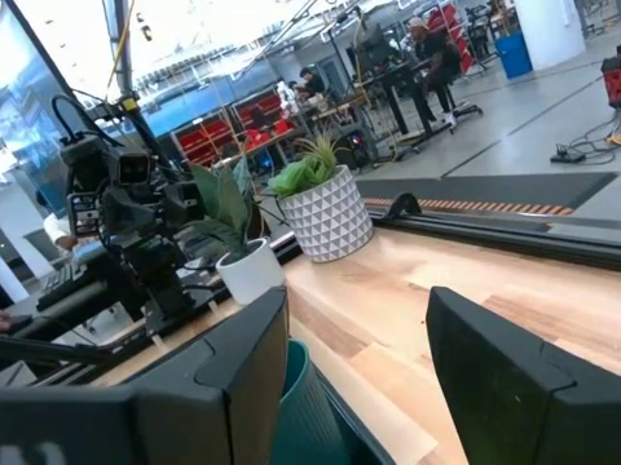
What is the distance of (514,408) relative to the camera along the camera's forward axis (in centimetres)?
6.6

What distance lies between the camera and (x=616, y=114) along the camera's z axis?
2885 millimetres

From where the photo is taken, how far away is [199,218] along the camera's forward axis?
0.647 m

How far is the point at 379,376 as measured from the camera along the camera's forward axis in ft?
1.187

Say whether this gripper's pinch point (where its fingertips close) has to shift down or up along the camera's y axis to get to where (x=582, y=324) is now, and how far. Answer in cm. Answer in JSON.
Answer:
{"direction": "down", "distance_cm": 5.2}

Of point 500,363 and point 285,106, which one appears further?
point 285,106

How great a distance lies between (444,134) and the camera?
13.734ft

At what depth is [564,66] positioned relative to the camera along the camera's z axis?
14.478 ft

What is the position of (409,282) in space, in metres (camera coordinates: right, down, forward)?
(0.117, 0.059, 0.493)

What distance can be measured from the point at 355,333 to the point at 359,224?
0.906ft

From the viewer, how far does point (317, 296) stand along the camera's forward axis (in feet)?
1.845

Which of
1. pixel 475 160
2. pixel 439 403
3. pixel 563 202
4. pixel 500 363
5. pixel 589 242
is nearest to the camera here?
pixel 500 363

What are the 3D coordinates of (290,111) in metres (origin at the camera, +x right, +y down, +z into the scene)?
(-0.192, -1.176, 4.088)

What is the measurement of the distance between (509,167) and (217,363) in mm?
3110

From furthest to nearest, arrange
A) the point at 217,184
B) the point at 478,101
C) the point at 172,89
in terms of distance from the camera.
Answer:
the point at 478,101
the point at 172,89
the point at 217,184

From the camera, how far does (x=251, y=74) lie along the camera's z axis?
13.999ft

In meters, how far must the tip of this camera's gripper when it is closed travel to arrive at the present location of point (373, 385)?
0.273

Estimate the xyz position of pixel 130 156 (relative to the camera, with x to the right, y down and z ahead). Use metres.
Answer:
(-0.254, -0.107, 0.594)

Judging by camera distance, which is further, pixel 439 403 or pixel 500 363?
pixel 439 403

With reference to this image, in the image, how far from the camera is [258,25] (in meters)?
4.207

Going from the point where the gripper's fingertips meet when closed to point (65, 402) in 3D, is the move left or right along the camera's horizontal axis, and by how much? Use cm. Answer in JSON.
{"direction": "left", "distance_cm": 3.4}

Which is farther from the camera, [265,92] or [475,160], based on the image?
[265,92]

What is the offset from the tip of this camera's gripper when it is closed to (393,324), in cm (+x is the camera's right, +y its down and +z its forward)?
(7.2, 7.5, 31.6)

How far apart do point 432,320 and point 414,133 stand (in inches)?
175.11

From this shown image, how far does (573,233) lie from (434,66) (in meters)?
4.113

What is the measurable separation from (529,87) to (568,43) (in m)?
0.524

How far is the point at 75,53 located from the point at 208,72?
1.148 m
